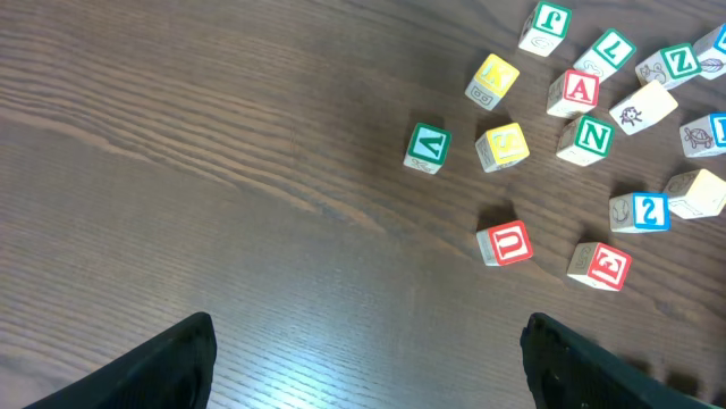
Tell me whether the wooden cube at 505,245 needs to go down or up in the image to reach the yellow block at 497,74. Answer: up
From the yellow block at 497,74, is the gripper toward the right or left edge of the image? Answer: left
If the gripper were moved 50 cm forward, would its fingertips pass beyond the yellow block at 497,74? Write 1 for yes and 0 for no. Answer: 1
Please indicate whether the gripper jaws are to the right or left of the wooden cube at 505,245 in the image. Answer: left
